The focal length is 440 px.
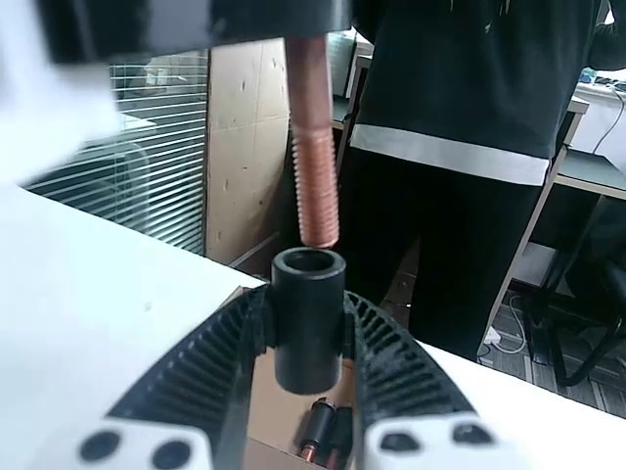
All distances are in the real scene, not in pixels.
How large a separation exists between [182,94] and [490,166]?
2.381 feet

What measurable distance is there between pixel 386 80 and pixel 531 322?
1.628m

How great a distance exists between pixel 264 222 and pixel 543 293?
1354mm

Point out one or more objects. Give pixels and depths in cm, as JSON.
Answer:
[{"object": "brown panel", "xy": [239, 148], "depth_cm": 130.7}]

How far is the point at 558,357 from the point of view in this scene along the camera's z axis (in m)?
1.820

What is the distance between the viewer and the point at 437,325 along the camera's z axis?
1.048m

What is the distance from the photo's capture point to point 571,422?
16.54 inches

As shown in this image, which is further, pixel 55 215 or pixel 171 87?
pixel 171 87

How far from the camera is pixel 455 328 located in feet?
3.384

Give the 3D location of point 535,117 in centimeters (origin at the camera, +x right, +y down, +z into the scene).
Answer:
(38.1, -21.1, 79.0)

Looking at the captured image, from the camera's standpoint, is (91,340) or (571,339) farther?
(571,339)

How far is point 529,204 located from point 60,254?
33.22 inches

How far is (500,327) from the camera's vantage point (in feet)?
6.529

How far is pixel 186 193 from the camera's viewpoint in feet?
3.867

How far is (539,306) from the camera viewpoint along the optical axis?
2067mm

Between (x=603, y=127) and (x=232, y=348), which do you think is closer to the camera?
(x=232, y=348)

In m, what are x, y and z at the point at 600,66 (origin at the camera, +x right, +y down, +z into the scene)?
(0.541, -0.328, 0.858)

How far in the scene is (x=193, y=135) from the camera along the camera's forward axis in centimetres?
113.0
